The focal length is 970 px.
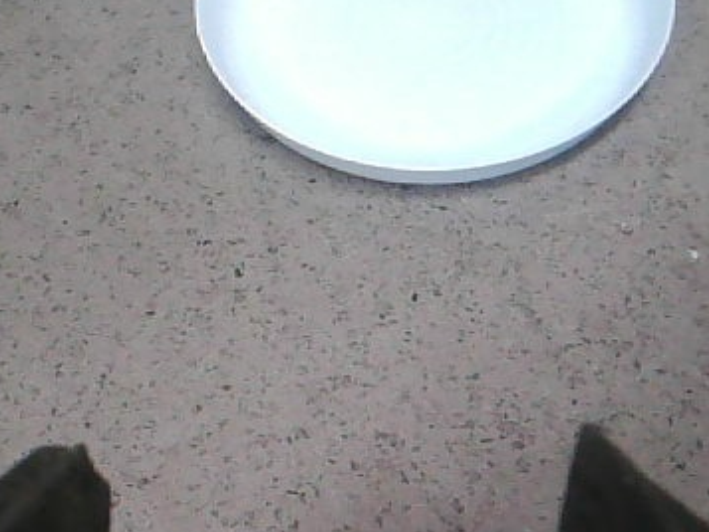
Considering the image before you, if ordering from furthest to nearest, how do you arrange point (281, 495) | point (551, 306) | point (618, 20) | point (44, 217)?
point (618, 20) → point (44, 217) → point (551, 306) → point (281, 495)

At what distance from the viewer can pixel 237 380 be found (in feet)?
1.03

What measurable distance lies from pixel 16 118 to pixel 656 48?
24.4 centimetres

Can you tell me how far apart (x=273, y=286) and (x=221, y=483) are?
0.07 meters

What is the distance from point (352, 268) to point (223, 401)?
65 millimetres

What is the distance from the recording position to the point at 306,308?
326 millimetres

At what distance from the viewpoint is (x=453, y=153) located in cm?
35.5

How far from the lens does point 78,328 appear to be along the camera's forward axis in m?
0.33

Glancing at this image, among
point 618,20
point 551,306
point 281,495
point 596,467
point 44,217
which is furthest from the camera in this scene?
point 618,20

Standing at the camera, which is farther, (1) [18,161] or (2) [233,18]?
(2) [233,18]

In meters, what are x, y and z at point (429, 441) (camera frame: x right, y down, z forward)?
(0.023, 0.054, 0.299)

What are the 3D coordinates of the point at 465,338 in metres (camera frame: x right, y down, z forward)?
(0.036, 0.024, 0.318)

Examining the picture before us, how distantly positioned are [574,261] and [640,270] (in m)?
0.02

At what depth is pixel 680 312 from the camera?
12.64 inches

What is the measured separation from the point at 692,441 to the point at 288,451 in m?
0.12

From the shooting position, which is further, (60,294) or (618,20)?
(618,20)

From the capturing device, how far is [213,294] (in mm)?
331

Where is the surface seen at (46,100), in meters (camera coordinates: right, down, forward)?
(-0.121, -0.065, 0.383)

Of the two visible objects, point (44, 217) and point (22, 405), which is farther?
point (44, 217)

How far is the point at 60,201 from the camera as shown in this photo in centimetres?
35.5

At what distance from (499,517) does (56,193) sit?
196 mm

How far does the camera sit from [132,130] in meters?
0.37

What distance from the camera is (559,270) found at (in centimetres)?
33.1
